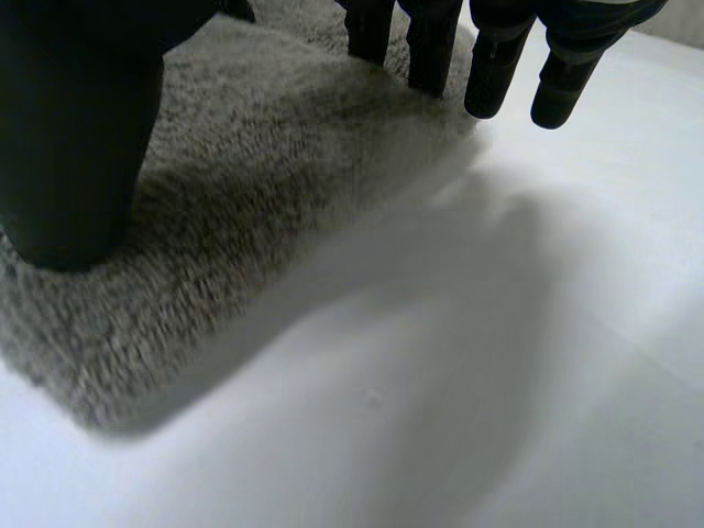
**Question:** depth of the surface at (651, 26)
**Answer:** approx. 53.3 centimeters

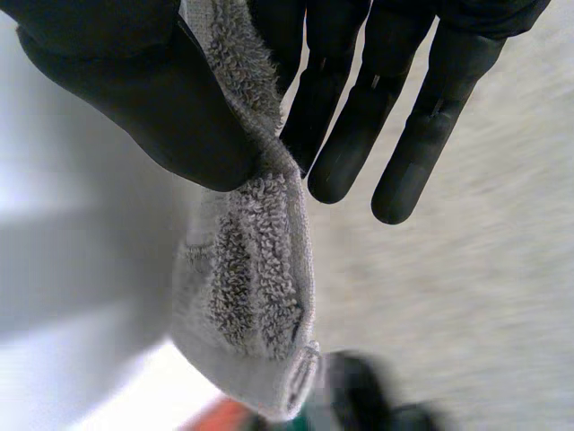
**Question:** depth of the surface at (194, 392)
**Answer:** approx. 33.4 centimeters

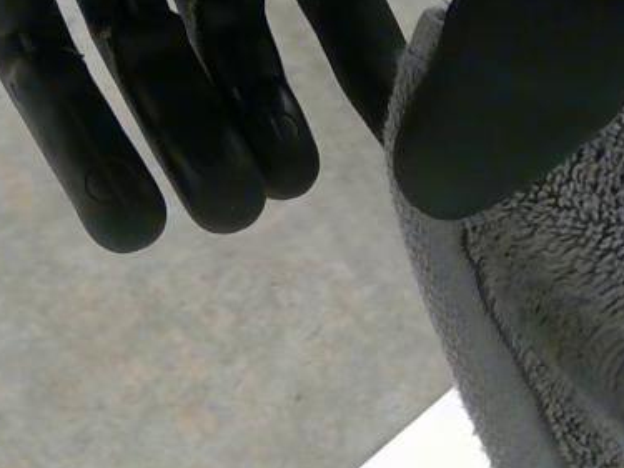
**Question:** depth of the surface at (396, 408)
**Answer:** approx. 70.4 centimeters

